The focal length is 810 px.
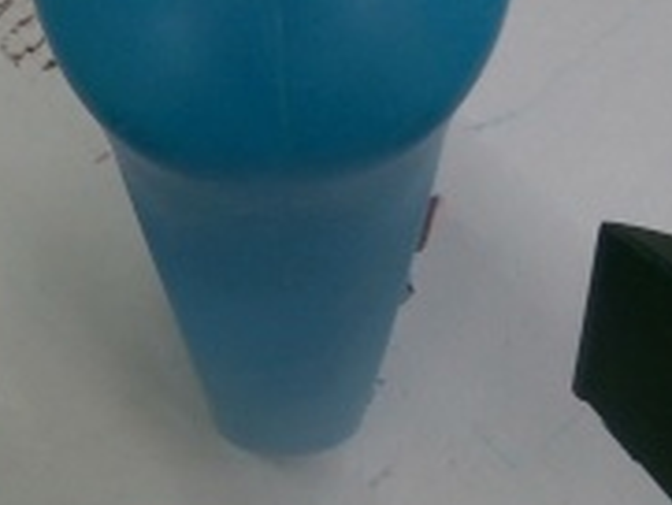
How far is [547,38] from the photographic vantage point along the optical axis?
10.76 inches

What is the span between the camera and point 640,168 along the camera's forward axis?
25.5cm

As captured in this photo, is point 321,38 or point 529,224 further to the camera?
point 529,224

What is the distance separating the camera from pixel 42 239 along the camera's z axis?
236 millimetres

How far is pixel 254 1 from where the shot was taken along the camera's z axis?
0.070 metres

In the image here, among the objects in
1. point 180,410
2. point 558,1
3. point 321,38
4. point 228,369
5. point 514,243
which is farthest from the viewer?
point 558,1

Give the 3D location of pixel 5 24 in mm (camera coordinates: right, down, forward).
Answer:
(-116, -80, 267)

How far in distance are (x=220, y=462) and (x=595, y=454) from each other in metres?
0.096

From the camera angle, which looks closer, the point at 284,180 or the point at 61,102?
the point at 284,180

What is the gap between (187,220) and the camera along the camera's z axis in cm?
9.2

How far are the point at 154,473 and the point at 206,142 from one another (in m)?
0.156

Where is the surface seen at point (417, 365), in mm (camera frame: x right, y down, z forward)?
(21, 31, 227)

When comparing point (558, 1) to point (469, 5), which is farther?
point (558, 1)

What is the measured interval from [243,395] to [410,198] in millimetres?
70

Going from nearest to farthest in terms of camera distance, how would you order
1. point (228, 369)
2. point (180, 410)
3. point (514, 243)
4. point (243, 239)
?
1. point (243, 239)
2. point (228, 369)
3. point (180, 410)
4. point (514, 243)

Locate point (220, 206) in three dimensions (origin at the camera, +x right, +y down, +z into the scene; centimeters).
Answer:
(-1.2, -0.5, 8.6)

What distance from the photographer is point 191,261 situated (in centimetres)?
10.4

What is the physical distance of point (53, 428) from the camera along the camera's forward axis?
0.213 m

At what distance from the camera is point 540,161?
10.02 inches

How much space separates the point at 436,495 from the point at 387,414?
0.023 meters

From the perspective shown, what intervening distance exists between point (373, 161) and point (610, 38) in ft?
0.718

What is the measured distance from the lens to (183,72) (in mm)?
72

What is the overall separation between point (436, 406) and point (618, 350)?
126 millimetres
